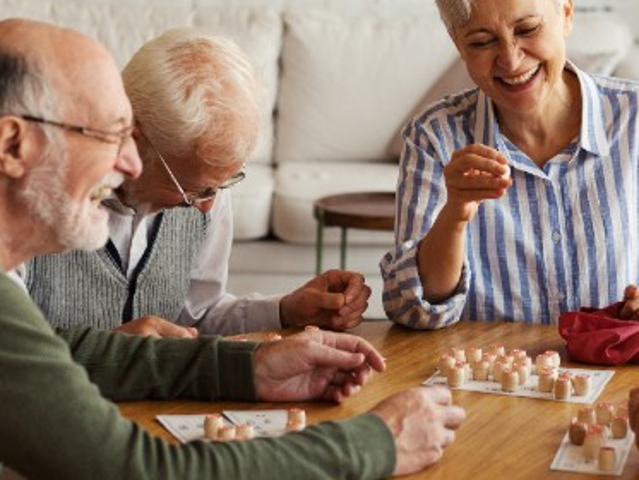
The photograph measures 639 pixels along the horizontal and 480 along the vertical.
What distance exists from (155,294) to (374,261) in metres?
2.51

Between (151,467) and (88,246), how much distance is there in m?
0.32

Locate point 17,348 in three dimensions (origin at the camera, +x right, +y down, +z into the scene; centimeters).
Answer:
(-32, 12, 173)

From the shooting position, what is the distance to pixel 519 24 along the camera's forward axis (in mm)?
2618

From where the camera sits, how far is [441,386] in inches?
87.6

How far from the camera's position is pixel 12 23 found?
6.20ft

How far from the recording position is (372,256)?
5122 mm

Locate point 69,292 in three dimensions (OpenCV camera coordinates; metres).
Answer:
(-0.40, 0.08, 2.57)

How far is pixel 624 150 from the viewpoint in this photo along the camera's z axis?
2.69 metres

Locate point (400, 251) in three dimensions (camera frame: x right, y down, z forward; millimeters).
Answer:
(132, 18, 2600)

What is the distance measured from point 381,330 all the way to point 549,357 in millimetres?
379

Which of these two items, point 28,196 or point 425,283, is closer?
point 28,196

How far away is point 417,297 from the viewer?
253cm

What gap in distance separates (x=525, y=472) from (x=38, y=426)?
579 mm

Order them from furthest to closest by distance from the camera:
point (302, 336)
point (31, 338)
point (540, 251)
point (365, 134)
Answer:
1. point (365, 134)
2. point (540, 251)
3. point (302, 336)
4. point (31, 338)

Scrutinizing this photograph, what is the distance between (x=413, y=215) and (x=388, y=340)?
274 mm

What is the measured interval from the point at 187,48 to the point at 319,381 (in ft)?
1.99

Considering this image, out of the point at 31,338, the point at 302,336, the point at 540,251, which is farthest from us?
the point at 540,251

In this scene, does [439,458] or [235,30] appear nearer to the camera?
[439,458]

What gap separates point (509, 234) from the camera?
2.69m

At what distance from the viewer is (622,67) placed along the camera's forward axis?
5425 mm

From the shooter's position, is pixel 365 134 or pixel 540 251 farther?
pixel 365 134

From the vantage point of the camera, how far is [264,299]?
2.71 metres
